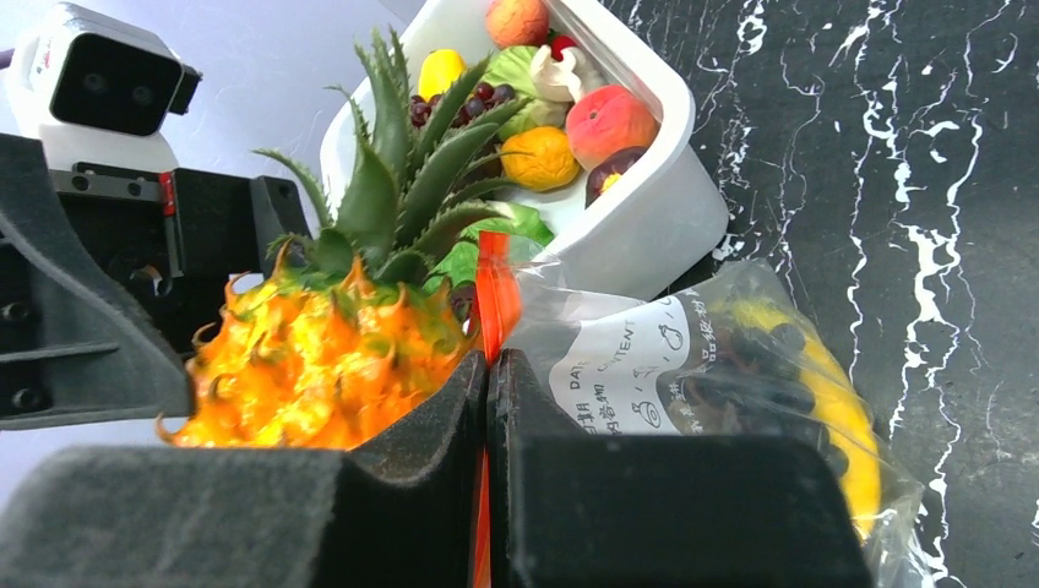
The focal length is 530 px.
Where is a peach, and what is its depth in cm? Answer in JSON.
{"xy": [528, 27], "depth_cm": 55.4}
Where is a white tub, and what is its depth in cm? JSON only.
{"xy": [629, 241], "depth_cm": 34.4}
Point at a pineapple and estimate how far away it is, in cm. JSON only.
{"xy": [337, 346], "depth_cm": 15.7}
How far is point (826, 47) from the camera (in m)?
0.406
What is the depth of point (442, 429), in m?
0.086
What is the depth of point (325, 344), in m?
0.156
